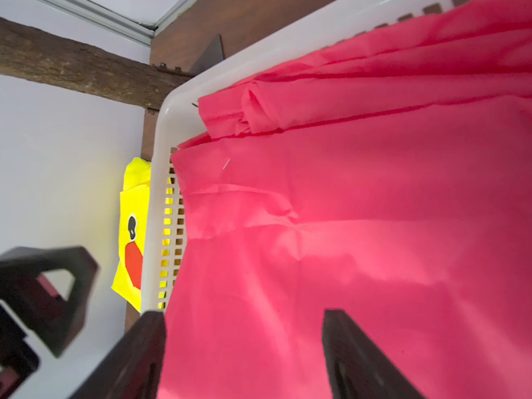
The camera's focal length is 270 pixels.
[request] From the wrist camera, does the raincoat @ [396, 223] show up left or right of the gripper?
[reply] Right
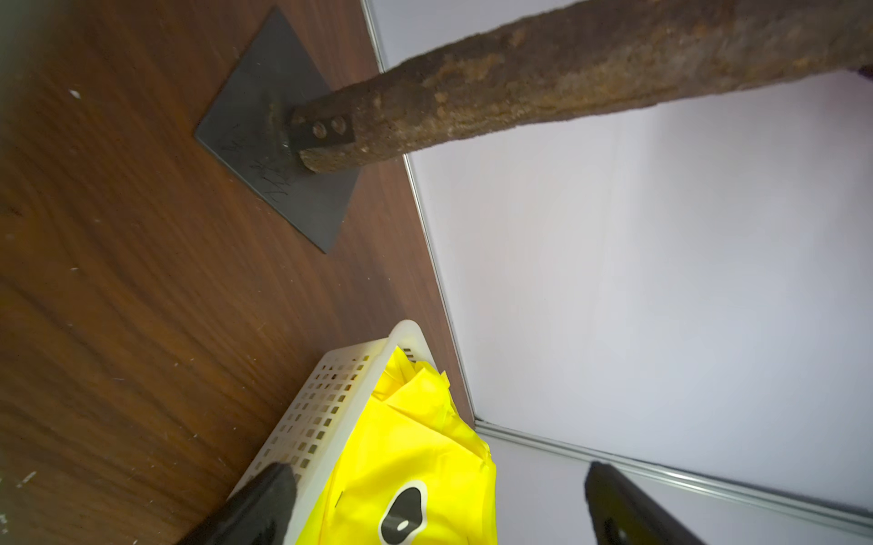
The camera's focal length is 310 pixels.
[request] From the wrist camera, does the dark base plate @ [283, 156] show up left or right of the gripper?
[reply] Left
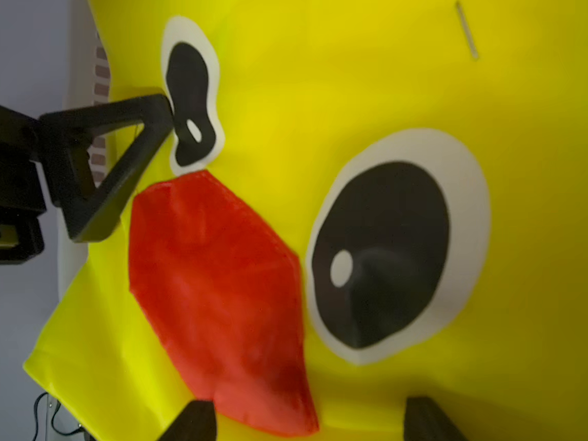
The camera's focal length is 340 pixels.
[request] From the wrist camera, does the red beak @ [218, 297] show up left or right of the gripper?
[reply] Left
